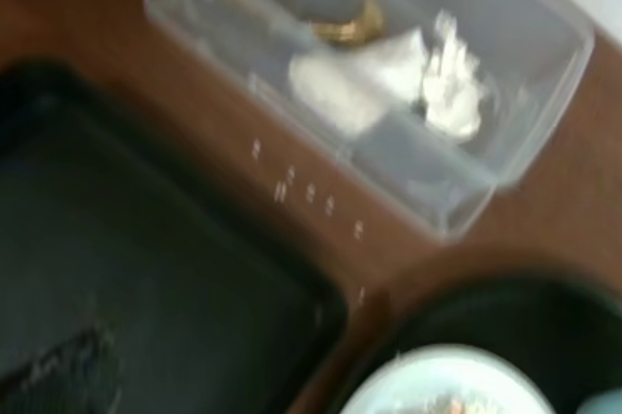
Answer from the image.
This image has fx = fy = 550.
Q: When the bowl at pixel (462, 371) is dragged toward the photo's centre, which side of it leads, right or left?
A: left
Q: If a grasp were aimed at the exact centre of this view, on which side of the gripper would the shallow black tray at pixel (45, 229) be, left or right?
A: left
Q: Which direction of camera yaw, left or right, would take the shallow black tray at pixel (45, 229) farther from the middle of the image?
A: right
